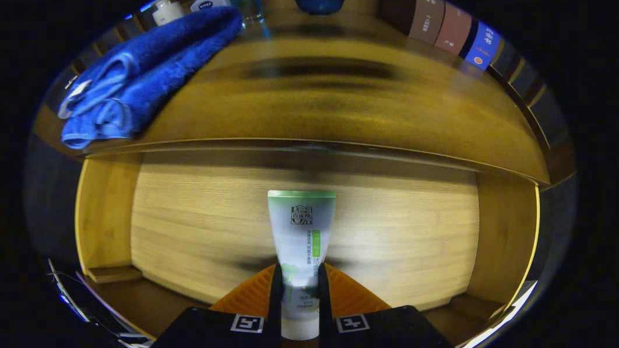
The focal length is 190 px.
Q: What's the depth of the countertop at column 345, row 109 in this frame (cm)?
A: 8.6 cm.
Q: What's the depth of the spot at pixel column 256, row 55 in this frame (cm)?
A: 10.7 cm.
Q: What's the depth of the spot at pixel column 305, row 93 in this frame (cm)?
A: 9.0 cm.
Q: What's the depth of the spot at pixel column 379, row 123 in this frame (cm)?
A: 8.3 cm.
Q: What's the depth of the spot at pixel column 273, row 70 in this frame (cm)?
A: 9.8 cm.
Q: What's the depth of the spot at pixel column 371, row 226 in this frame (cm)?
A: 13.2 cm.
